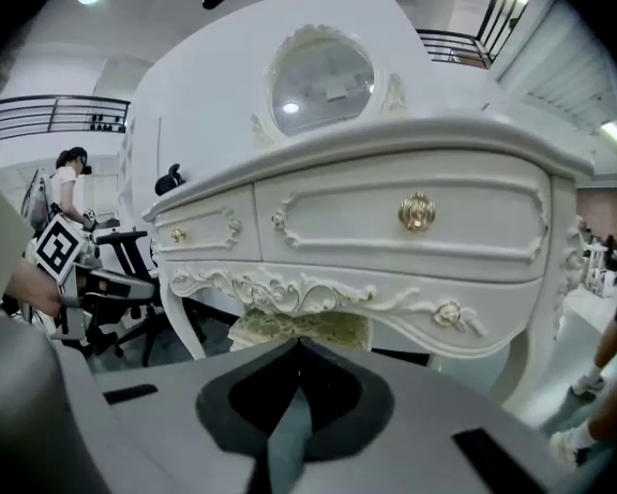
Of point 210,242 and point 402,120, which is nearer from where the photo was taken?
point 402,120

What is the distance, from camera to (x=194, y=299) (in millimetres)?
1144

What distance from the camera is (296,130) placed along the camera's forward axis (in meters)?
0.57

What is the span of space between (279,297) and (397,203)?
0.637 feet

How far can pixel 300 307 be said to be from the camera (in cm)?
21.8

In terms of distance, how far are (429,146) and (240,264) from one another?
287 mm

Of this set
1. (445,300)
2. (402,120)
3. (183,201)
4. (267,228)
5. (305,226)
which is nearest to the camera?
(402,120)

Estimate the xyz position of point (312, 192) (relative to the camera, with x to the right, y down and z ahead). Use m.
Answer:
(0.005, -0.063, 0.184)

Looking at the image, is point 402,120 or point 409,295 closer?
point 402,120

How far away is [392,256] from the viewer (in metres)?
0.15

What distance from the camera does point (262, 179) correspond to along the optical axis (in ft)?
0.69

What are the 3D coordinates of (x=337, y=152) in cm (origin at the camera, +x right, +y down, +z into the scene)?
(3.1, -9.9, 15.7)

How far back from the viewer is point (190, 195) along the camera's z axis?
258mm

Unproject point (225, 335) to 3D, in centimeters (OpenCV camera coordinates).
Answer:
(-52.6, 55.9, 87.0)

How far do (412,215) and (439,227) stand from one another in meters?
0.03

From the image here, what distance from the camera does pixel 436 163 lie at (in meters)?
0.12

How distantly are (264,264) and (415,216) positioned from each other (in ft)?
0.66

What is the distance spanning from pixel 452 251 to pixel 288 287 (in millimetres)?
196

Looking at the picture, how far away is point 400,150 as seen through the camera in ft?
0.43

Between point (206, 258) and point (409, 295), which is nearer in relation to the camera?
point (409, 295)

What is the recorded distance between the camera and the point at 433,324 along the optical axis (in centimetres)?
14.0

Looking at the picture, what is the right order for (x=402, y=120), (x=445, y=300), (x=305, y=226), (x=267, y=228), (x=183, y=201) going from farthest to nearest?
(x=183, y=201) → (x=267, y=228) → (x=305, y=226) → (x=445, y=300) → (x=402, y=120)

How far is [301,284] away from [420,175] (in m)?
0.18
